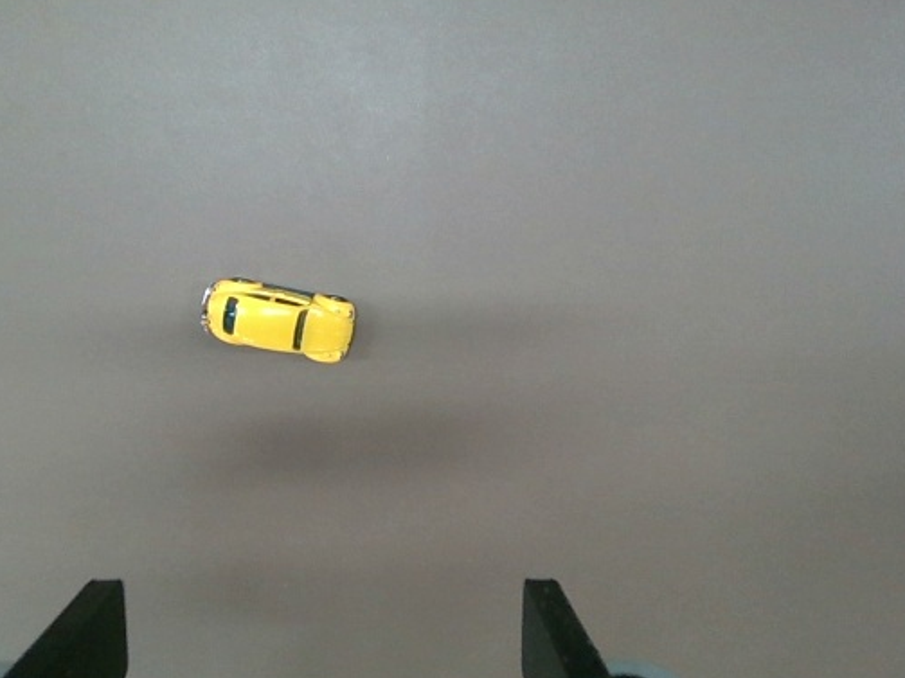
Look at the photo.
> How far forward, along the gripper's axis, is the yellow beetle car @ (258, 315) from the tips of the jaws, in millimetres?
327
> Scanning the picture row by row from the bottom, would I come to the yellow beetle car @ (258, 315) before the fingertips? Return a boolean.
false
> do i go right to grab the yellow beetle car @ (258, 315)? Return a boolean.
false
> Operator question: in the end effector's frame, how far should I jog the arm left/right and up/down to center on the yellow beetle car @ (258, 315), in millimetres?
left: 67 and up: 46
